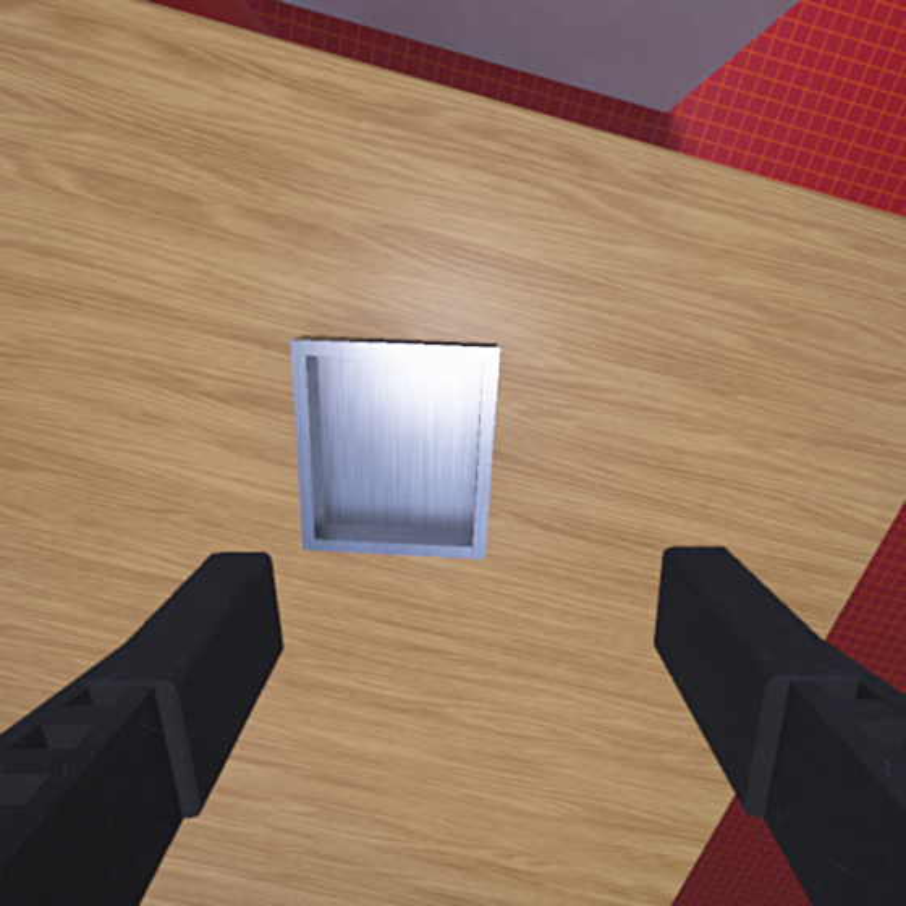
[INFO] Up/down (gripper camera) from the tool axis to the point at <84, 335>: up
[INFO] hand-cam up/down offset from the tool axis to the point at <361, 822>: down by 36 centimetres
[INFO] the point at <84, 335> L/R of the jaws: left
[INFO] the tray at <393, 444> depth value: 32 centimetres
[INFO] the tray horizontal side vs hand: left
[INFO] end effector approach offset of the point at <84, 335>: 23 centimetres
